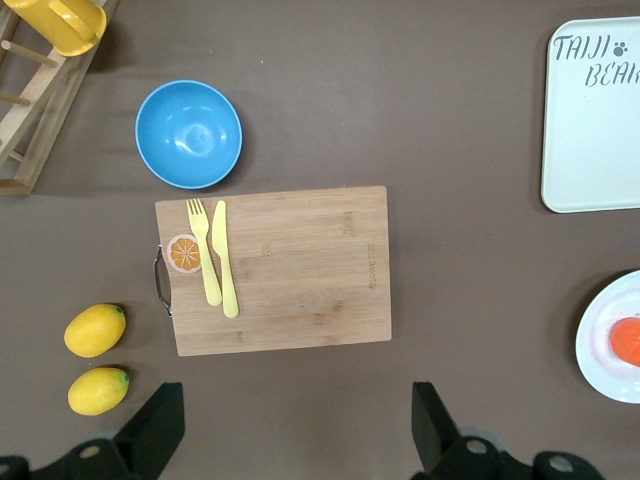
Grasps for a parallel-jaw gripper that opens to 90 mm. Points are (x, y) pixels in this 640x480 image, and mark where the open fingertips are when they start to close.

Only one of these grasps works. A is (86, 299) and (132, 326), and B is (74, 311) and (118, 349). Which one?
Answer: B

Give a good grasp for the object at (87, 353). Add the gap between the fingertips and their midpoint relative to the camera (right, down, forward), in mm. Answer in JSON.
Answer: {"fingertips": [[78, 306], [119, 350]], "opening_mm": 85, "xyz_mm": [-323, 121, 555]}

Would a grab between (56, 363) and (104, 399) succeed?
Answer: No

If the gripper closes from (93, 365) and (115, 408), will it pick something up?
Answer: Yes

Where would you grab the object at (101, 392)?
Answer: [[78, 369], [125, 406]]

